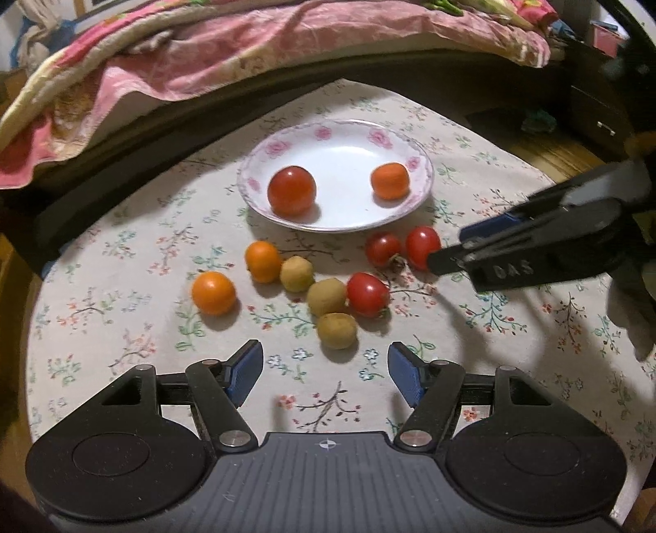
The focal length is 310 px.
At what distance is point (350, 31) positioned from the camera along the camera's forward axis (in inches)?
13.40

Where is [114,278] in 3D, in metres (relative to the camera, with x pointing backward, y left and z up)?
(-0.245, 0.205, 0.000)

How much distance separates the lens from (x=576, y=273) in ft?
0.298

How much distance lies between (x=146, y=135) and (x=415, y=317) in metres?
0.355

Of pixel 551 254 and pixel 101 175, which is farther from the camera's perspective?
pixel 101 175

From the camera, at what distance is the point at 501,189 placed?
11.49 inches

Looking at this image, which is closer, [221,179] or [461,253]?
[461,253]

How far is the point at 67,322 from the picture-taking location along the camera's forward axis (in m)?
0.216

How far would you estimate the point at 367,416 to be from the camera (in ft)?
0.577

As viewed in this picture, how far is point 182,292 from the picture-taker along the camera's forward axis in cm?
23.1

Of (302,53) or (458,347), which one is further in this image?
(302,53)

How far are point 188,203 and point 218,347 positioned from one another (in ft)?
0.559

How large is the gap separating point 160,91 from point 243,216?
0.184m

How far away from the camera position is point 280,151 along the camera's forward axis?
31.0 cm

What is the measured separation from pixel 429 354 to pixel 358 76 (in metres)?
0.421

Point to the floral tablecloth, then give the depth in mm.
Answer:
(123, 287), 239 mm

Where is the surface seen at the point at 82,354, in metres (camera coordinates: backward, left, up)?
(-0.197, 0.212, -0.066)

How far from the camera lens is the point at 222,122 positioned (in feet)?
1.105
